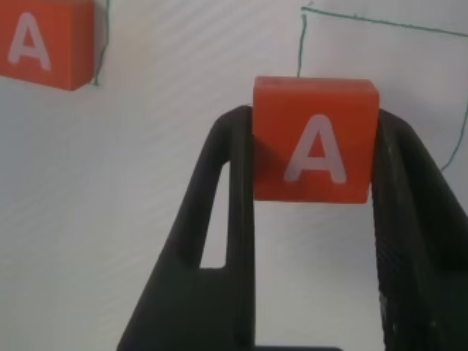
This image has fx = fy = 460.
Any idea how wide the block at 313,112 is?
29 millimeters

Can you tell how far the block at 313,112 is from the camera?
110 millimeters

